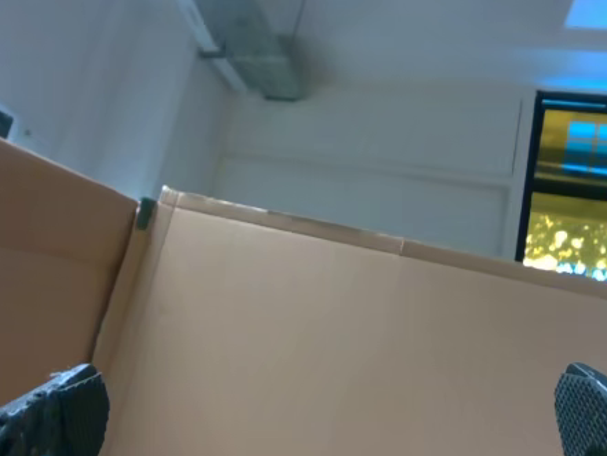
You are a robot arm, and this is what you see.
The real-world distance between the point at column 84, row 58 and the point at column 143, row 177 is approximately 0.68 metres.
Looking at the point at column 222, row 161 and the point at column 134, row 137, the camera sits closer to the point at column 134, row 137.
Measured from the camera, the point at column 143, row 177 is 2.67 metres away.
From the camera's viewpoint, the farther of the point at column 321, row 43 and the point at column 84, row 58 is the point at column 321, row 43.
The point at column 134, row 137 lies at a distance from the point at column 222, row 161 of about 0.66 metres.
The picture puts the point at column 307, row 29 at a depth of 2.77 metres.
